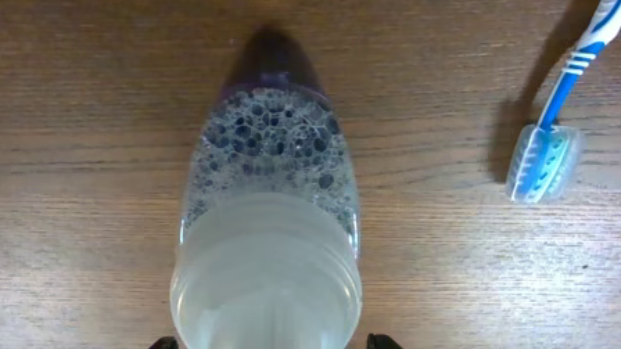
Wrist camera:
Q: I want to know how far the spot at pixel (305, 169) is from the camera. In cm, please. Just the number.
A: 11.3
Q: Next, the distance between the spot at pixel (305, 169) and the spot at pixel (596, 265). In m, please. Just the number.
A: 0.212
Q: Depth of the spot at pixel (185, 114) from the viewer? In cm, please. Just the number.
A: 20.1
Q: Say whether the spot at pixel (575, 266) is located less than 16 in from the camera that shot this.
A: Yes.
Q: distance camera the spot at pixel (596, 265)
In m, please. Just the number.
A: 0.249
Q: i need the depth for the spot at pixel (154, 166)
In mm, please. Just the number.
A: 210
